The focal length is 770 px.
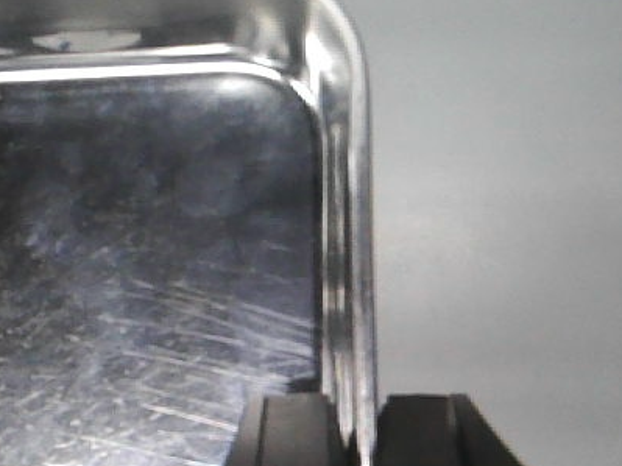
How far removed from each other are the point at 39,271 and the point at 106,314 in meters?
0.017

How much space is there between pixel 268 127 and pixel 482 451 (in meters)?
0.090

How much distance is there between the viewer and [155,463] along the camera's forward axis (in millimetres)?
146

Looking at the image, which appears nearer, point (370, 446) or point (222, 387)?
point (370, 446)

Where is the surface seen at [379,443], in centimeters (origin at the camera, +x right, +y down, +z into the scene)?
(0.9, 2.8, 10.0)

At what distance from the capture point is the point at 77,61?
0.170 metres

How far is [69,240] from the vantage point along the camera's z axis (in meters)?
0.160

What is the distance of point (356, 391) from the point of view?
0.137 metres

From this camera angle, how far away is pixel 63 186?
16.3 centimetres

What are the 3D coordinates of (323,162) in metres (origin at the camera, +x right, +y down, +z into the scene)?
(0.003, -0.015, 0.160)

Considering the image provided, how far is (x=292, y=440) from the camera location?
10.0cm

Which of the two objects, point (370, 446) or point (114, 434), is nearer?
point (370, 446)

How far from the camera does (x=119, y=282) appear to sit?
156 mm

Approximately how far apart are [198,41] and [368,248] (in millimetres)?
58

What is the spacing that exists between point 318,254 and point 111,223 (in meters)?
0.043

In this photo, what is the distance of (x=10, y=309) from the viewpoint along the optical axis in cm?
15.7

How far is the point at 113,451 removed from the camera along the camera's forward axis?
14.7 centimetres

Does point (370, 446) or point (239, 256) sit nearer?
point (370, 446)

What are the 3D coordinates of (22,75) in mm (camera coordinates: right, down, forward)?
(-63, -34, 171)

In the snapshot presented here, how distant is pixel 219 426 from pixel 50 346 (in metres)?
0.037
